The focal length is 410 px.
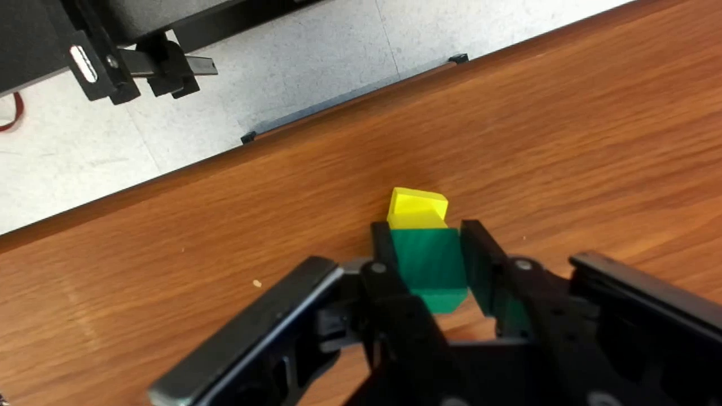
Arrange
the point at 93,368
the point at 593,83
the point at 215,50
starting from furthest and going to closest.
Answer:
the point at 215,50 > the point at 93,368 > the point at 593,83

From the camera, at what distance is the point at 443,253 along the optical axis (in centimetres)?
17.1

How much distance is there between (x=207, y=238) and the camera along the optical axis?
24.6 centimetres

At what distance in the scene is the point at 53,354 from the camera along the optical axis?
0.27 m

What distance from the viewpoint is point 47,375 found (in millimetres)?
272

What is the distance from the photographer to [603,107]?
0.752 ft

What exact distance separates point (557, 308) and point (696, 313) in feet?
0.12

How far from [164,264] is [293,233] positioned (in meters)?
0.08

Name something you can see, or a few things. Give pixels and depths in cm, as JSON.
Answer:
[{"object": "yellow blocks", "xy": [417, 206], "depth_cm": 22.8}, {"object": "green block", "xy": [431, 265], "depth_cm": 16.8}]

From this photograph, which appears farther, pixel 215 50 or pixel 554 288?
pixel 215 50

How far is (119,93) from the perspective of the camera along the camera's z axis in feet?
0.79

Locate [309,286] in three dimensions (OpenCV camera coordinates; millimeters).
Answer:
(-14, 23, 113)

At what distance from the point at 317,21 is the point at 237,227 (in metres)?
0.74

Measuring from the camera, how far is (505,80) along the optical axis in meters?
0.22

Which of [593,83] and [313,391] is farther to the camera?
[313,391]

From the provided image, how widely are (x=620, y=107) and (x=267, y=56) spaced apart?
0.78 metres

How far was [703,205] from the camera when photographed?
0.817ft

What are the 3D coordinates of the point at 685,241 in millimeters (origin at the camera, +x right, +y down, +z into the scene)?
(201, 23, 256)
